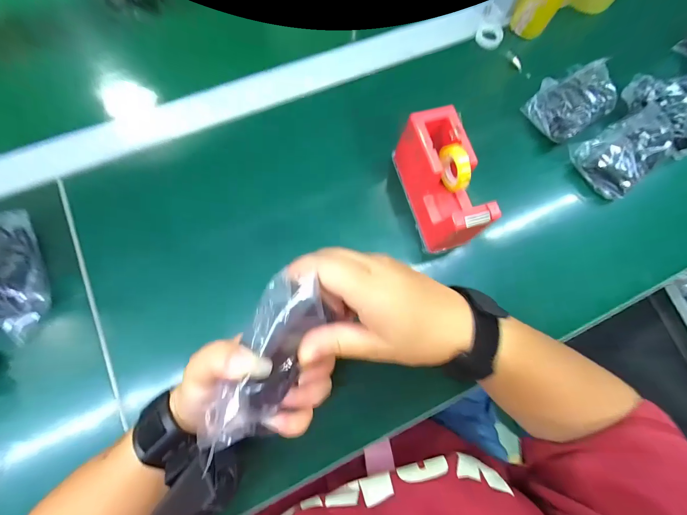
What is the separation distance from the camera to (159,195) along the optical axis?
0.377 m

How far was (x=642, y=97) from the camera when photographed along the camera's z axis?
380mm

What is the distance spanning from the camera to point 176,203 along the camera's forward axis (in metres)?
0.391

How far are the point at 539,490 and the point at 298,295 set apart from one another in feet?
0.779

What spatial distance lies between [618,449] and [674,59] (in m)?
0.591

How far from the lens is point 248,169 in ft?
1.326

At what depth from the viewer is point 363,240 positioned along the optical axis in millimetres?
385

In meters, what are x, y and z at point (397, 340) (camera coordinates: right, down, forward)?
(0.033, 0.051, 0.186)

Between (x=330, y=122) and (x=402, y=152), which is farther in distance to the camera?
(x=330, y=122)

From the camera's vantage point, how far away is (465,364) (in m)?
0.204

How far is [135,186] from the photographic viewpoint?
359mm

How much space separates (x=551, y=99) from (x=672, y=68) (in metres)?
0.274

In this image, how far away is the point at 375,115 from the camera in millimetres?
385

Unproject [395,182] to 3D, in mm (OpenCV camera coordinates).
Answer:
(64, -93, 371)

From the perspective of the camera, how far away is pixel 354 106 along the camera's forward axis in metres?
0.387

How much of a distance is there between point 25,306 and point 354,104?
1.355 feet

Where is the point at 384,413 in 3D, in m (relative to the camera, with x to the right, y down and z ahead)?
(0.049, 0.186, 0.361)

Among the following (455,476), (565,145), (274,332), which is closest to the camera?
(274,332)

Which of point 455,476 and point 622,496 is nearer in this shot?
point 622,496

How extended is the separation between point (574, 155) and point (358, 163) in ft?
0.867

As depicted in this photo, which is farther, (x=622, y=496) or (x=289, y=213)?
(x=289, y=213)

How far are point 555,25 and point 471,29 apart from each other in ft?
0.535

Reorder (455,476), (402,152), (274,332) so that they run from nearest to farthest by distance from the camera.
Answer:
(274,332)
(455,476)
(402,152)
